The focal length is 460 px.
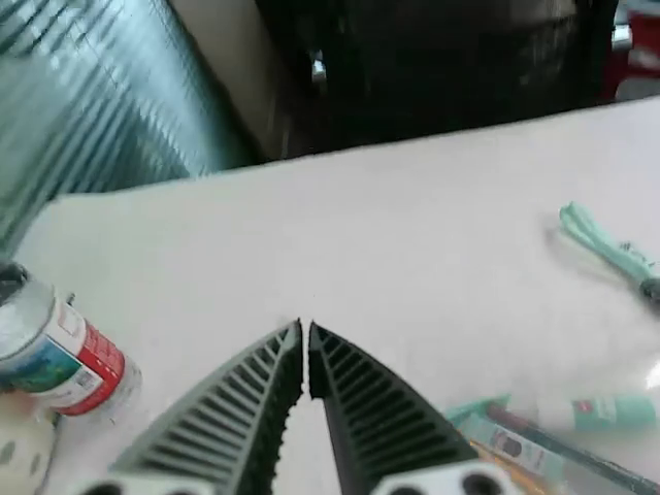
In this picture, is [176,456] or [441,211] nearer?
[176,456]

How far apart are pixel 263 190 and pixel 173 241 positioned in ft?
0.37

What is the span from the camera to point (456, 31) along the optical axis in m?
0.71

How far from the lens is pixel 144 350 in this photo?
0.42 m

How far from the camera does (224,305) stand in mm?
432

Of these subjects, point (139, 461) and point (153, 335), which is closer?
point (139, 461)

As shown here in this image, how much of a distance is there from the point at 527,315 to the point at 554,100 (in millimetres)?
564

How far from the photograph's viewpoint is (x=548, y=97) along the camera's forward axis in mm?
773

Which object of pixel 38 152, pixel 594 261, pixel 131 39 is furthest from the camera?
pixel 131 39

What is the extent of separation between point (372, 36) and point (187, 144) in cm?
51.1

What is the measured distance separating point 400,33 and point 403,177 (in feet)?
1.23

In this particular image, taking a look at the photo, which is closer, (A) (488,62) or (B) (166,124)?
(A) (488,62)

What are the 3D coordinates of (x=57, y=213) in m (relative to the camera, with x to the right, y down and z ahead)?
(-0.348, -0.044, 0.597)

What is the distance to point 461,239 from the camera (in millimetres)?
412

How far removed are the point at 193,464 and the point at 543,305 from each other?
0.33 metres

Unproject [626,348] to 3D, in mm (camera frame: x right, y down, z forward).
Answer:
(205, 69, 323)

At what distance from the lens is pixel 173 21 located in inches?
42.08

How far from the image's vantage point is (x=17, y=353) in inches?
12.13

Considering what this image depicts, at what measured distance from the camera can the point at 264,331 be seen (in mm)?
403

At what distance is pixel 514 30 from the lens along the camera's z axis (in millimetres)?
692

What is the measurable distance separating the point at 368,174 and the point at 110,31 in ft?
2.28

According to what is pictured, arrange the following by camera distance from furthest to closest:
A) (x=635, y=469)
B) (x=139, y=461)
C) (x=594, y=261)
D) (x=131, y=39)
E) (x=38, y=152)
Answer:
1. (x=131, y=39)
2. (x=38, y=152)
3. (x=594, y=261)
4. (x=635, y=469)
5. (x=139, y=461)

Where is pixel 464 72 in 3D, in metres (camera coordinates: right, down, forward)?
(0.215, -0.281, 0.747)
